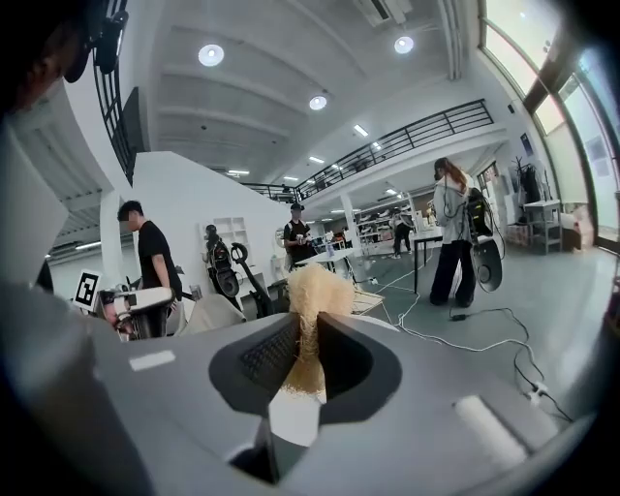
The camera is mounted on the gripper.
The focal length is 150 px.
The camera is separated from pixel (313, 133) by 5.15 m.
The distance from the camera to pixel (388, 246) is 4.27 m.
Seen from the camera, pixel (388, 257) lies at a depth of 3.82 m.
Pixel (401, 236) is at a depth of 3.48 m.
Pixel (361, 218) sits deeper in the scene than pixel (229, 265), by 2.62 m.
Pixel (373, 130) has a depth from the camera of 4.62 m.
A string stretched from pixel (313, 133) to pixel (361, 218) would measure 3.96 m.
